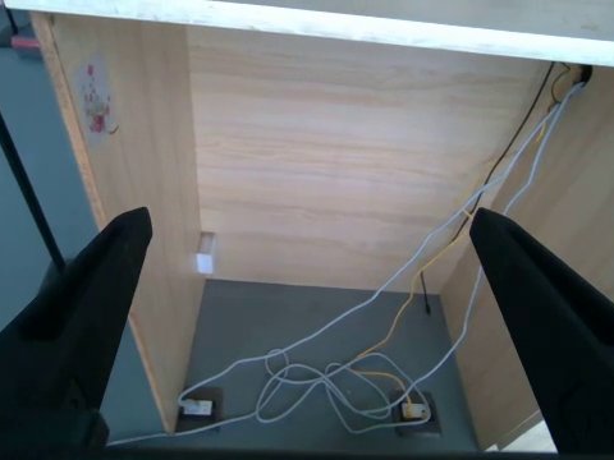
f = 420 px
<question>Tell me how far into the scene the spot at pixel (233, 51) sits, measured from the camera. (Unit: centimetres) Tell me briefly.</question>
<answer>The spot at pixel (233, 51) has a depth from the camera of 81.8 cm.</answer>
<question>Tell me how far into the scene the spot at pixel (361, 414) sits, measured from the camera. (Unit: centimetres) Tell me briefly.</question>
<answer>The spot at pixel (361, 414) has a depth from the camera of 109.0 cm.</answer>
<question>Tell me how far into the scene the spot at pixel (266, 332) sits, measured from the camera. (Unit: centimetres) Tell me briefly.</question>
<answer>The spot at pixel (266, 332) has a depth from the camera of 120.9 cm.</answer>
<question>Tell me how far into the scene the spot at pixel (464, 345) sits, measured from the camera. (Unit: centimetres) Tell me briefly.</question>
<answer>The spot at pixel (464, 345) has a depth from the camera of 118.3 cm.</answer>
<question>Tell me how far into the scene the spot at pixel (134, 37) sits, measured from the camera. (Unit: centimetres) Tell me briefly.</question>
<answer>The spot at pixel (134, 37) has a depth from the camera of 52.0 cm.</answer>
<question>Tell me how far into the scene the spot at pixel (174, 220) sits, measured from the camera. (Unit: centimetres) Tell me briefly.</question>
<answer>The spot at pixel (174, 220) has a depth from the camera of 80.9 cm.</answer>
